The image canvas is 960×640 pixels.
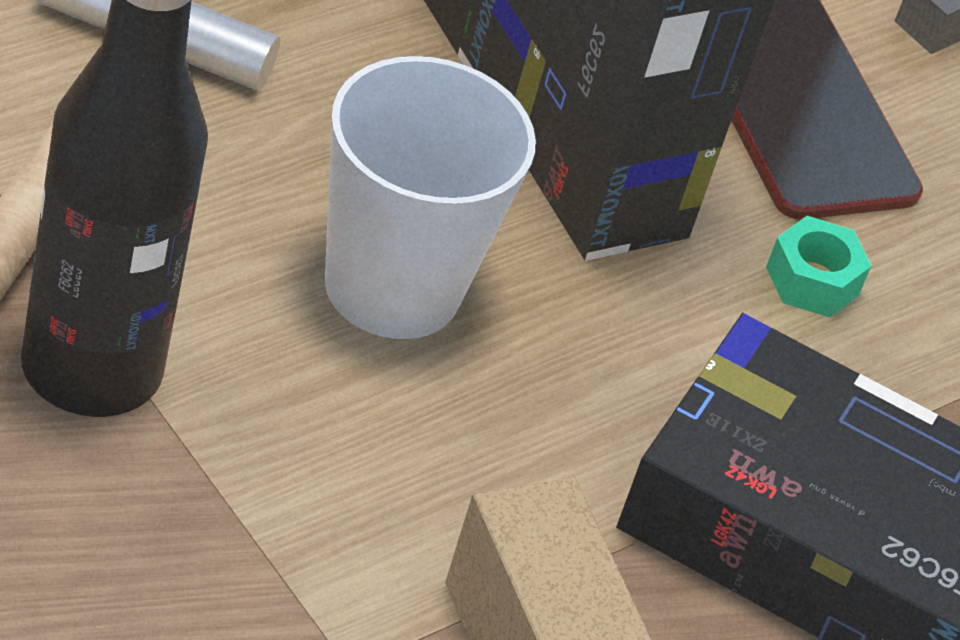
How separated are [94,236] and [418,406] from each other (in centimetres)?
18.3

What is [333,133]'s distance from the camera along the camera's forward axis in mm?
1301

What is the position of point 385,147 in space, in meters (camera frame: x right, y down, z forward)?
(-0.041, -0.074, 1.363)

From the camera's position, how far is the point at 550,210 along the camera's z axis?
1.434 metres

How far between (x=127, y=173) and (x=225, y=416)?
0.503 feet

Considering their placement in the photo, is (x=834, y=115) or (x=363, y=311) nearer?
(x=363, y=311)

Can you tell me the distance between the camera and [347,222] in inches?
51.90

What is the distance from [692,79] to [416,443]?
7.70 inches

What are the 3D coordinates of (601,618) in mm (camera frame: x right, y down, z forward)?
(46, 114, 1206)

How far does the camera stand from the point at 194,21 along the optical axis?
4.704 ft

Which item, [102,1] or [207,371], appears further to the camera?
[102,1]

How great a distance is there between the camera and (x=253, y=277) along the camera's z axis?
137.0 centimetres

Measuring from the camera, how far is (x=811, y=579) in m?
1.277

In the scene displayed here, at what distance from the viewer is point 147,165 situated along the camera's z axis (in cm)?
119.8

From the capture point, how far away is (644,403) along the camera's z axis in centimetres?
136.6

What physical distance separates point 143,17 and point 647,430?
12.58 inches

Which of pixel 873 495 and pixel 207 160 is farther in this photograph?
pixel 207 160
